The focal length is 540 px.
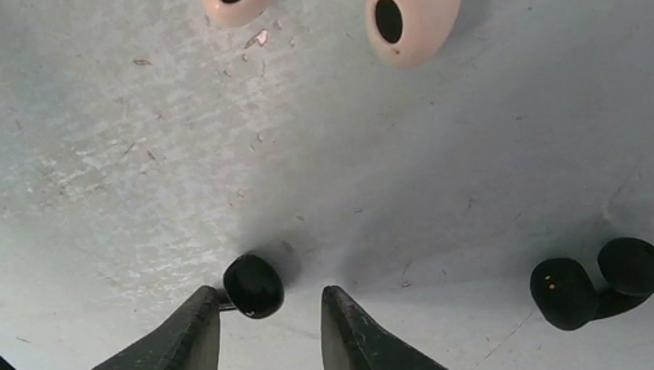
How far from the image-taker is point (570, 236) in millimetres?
127

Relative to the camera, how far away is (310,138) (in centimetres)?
12.4

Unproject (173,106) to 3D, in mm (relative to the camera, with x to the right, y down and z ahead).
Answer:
(-37, -19, 126)

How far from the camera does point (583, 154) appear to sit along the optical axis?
0.11m

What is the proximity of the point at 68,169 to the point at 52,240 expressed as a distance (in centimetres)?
3.4

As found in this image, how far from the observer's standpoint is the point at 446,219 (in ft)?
0.43

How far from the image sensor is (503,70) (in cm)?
10.7

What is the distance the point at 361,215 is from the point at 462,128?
0.109 feet

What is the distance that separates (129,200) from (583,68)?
0.11m

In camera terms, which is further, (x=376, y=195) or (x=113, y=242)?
(x=113, y=242)

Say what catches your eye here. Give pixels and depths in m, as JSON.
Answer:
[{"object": "small black earbud", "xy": [253, 286], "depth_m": 0.144}]

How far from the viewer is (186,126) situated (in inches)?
5.06

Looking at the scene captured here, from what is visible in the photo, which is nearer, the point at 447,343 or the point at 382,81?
the point at 382,81

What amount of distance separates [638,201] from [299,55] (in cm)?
7.7

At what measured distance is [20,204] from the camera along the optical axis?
158 millimetres

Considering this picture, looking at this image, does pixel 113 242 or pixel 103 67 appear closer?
pixel 103 67

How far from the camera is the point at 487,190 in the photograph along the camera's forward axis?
0.12m

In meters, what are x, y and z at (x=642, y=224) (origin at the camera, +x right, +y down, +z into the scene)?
(0.067, 0.009, 0.121)
